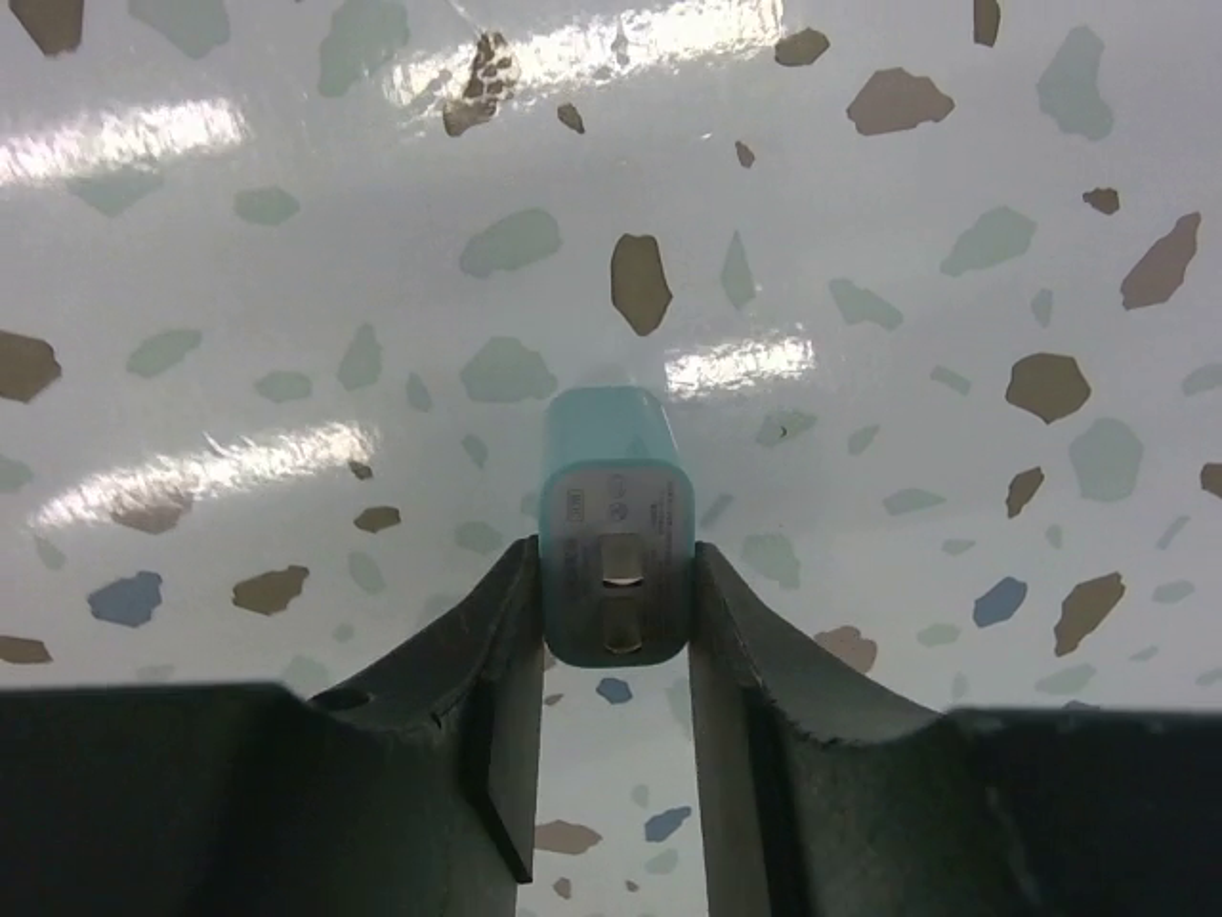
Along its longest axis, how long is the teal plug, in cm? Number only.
5.6
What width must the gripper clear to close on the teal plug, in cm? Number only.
2.7
